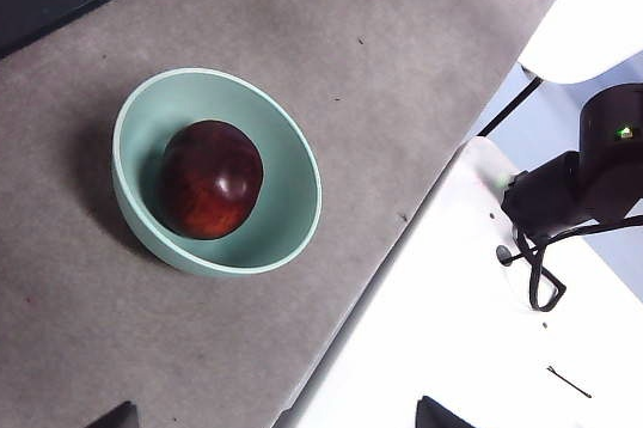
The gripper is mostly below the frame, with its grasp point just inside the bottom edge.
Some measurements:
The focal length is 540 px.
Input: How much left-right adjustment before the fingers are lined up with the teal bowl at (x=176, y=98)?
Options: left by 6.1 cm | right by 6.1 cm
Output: left by 6.1 cm
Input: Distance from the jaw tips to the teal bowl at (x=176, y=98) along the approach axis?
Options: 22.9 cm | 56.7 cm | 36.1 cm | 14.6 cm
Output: 22.9 cm
